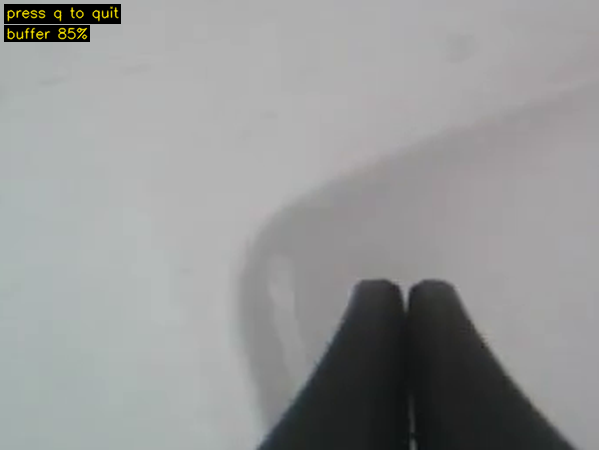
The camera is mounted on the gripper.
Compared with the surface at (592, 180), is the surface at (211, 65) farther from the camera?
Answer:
yes
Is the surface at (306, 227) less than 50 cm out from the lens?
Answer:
yes
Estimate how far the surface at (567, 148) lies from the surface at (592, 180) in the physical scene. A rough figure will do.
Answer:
about 1 cm
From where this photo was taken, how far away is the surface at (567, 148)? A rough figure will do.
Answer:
about 24 cm
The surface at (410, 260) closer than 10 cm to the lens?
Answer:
no
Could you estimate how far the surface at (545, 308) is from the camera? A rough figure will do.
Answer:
about 24 cm
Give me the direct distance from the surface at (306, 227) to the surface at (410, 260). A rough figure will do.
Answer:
about 3 cm
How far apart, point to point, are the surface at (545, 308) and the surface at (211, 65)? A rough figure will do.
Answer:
about 13 cm
